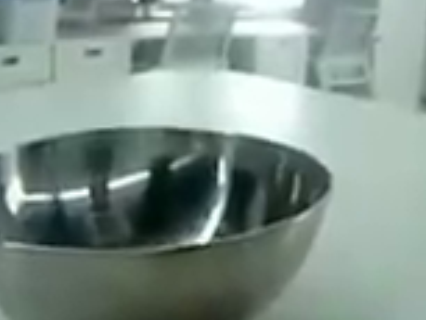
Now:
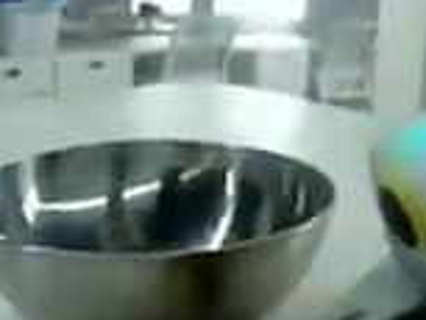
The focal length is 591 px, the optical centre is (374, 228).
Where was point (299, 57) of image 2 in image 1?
[299, 43]
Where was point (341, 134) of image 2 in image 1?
[342, 121]
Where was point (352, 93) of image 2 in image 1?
[353, 79]
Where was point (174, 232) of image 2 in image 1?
[164, 224]
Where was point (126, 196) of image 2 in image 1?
[112, 186]
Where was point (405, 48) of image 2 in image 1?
[406, 34]
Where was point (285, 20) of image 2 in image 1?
[285, 7]
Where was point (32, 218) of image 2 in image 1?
[15, 210]
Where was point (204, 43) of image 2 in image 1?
[203, 29]
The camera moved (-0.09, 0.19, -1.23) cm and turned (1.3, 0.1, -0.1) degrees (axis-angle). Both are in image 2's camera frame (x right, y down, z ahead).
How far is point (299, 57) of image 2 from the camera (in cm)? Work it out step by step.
In image 1: (299, 43)
Lens distortion: too large to triangulate
Estimated depth ~ 328.3 cm
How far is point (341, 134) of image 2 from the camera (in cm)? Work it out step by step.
In image 1: (342, 121)
Lens distortion: small
Corrected for the turn = (342, 121) rotated by (-1.3, -0.1, 0.1) degrees = (341, 135)
Parallax in y = 135 - 134 = 1 px, too small to triangulate
Estimated depth ~ 88.6 cm
